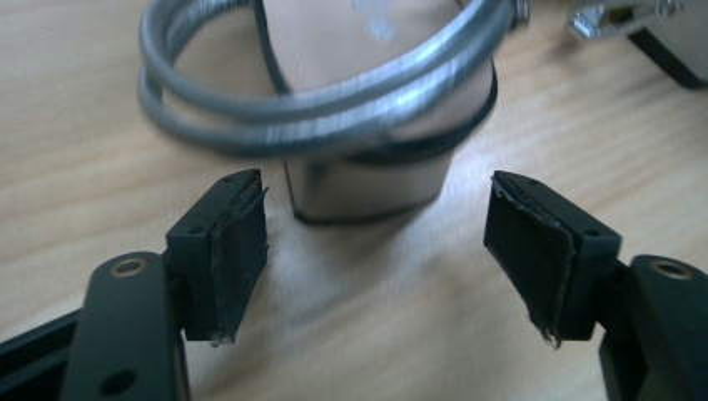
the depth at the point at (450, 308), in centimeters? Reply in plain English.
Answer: The z-distance from the camera to the point at (450, 308) is 10.9cm.
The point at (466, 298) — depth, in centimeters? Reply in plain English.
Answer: Along the camera's viewing axis, the point at (466, 298) is 11.1cm out.
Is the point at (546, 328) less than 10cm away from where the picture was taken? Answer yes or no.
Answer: yes
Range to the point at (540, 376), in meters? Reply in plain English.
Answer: From the viewpoint of this photo, the point at (540, 376) is 0.104m away.
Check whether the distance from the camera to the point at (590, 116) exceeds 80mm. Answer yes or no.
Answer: yes
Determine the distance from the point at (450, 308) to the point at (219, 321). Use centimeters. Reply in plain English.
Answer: The point at (450, 308) and the point at (219, 321) are 6.8cm apart.
